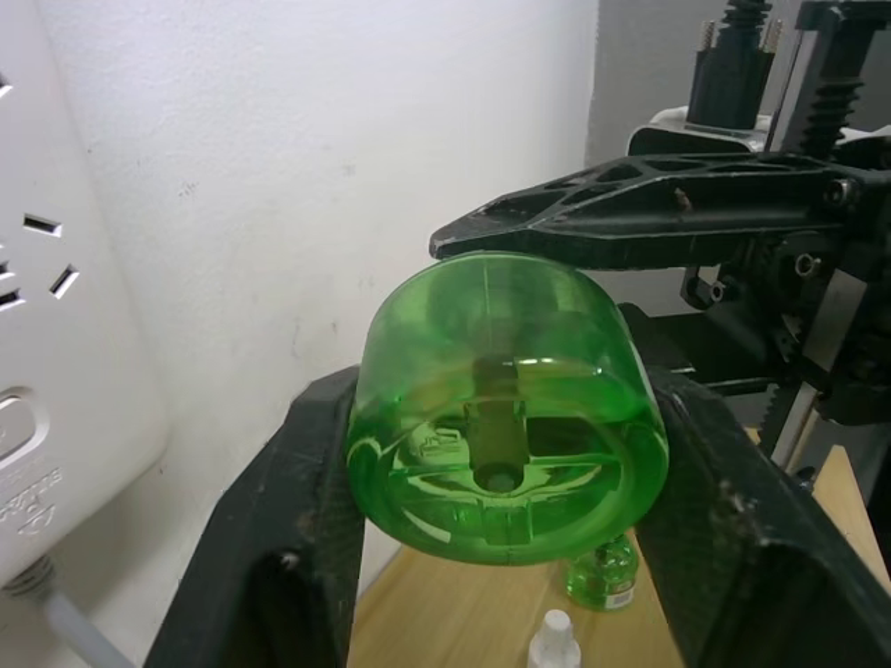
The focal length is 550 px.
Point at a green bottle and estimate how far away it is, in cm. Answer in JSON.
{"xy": [506, 439], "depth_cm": 6.8}
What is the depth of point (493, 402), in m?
0.065
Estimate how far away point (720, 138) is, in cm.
14.3
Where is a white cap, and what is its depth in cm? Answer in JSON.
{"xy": [554, 647], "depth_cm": 25.7}
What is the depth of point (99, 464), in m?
0.147
